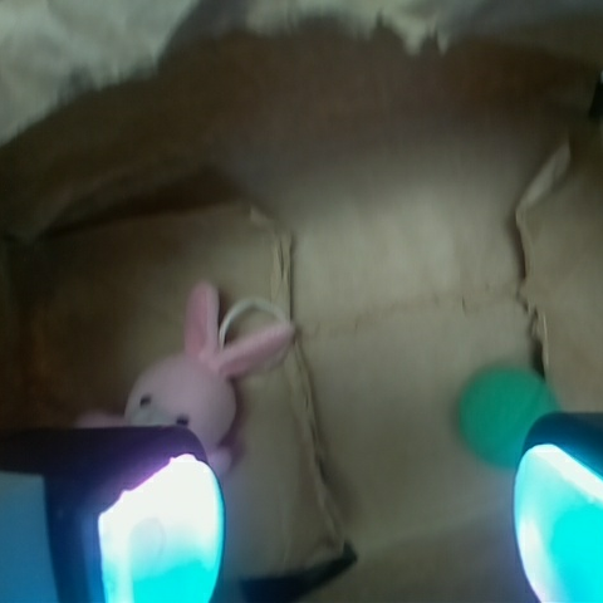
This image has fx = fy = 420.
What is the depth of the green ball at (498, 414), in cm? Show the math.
True size ≈ 3.8 cm
Endpoints: (472, 451), (531, 371)
Apparent size = √((531 - 472)² + (451 - 371)²) = 99 px
Distance from the camera = focal length · true size / apparent size = 420 · 3.8 / 99 = 16.1 cm
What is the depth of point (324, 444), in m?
0.174
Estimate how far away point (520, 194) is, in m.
0.173
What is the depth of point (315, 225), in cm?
17.4
